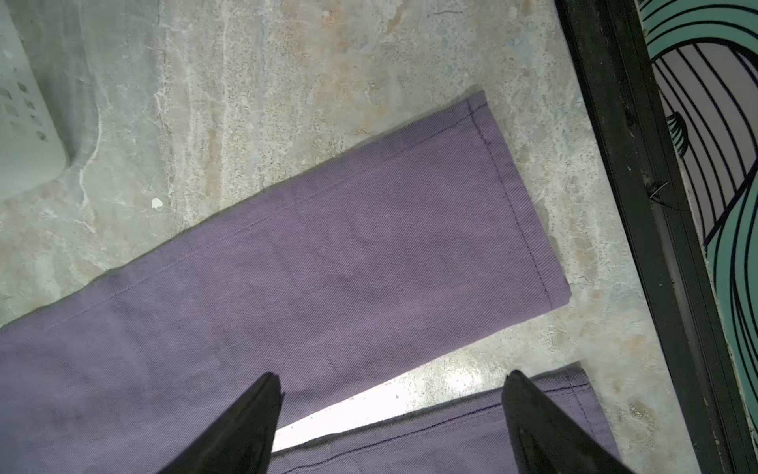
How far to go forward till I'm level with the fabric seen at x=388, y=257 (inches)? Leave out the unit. 4.1
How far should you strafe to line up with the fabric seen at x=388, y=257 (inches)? right by 0.1
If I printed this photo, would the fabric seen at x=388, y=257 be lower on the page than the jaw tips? no
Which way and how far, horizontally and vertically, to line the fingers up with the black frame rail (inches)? right by 6.0; up by 5.1
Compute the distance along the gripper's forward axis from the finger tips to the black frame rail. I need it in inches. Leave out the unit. 6.7
